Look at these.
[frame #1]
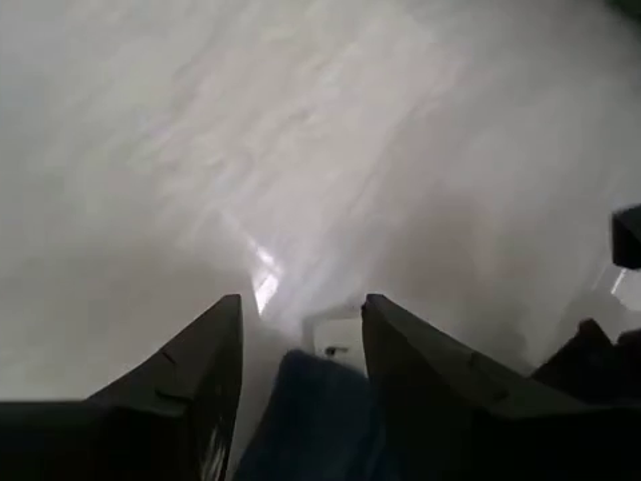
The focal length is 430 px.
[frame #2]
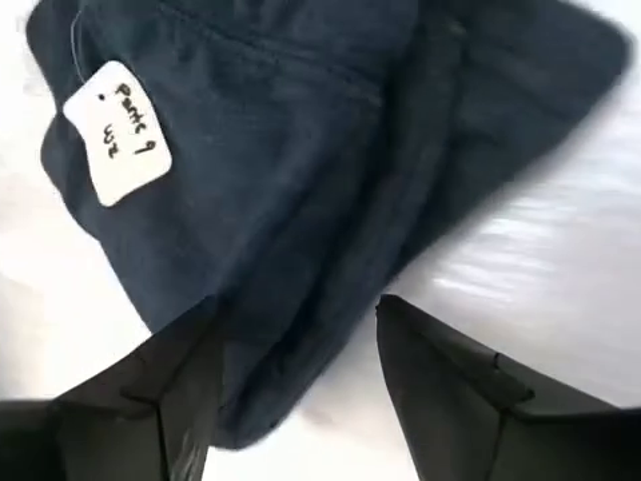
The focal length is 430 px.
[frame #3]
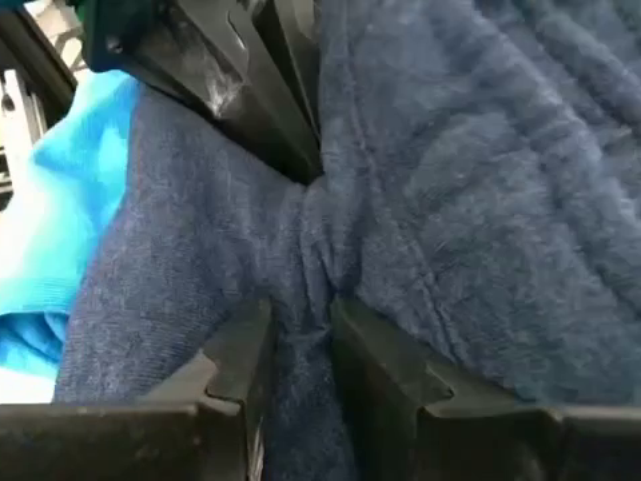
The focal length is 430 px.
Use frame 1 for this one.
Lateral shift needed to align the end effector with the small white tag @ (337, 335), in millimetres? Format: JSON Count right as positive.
{"right_mm": 23}
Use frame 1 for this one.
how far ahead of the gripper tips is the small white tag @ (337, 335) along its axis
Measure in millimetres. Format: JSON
{"result_mm": 64}
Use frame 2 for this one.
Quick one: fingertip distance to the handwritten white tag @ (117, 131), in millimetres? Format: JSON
{"result_mm": 106}
